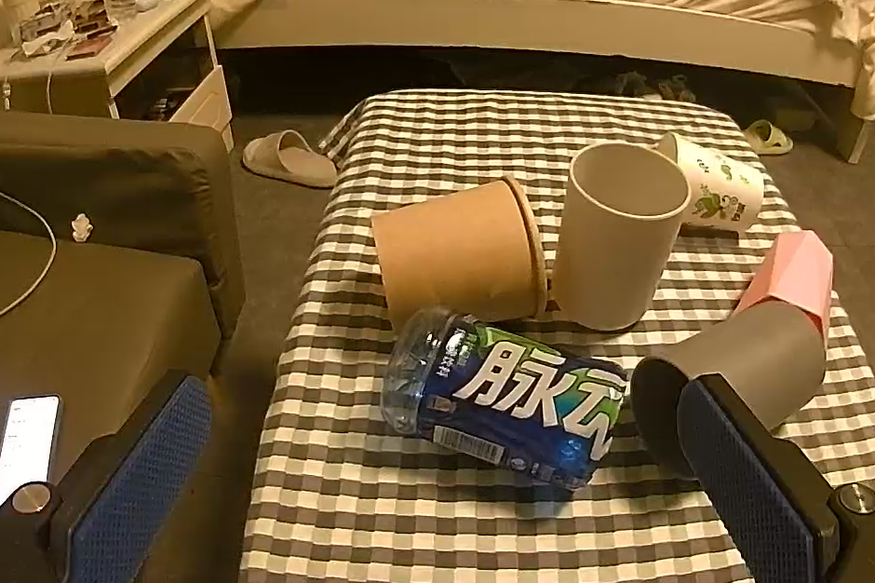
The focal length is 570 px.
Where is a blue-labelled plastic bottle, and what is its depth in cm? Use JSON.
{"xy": [511, 400], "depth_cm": 24.5}
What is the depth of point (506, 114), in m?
0.55
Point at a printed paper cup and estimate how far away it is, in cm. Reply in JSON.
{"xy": [715, 191], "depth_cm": 38.6}
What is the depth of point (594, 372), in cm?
24.9
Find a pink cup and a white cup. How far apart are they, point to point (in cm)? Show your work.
Pink cup: pixel (788, 277), depth ≈ 30.3 cm
White cup: pixel (617, 247), depth ≈ 29.9 cm
Offset across the image ≈ 11.9 cm
Depth offset = 30.3 - 29.9 = 0.4 cm
Straight-line distance = √(offset across the image² + depth offset²) = √(11.9² + 0.4²) = 11.9 cm
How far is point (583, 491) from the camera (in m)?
0.27
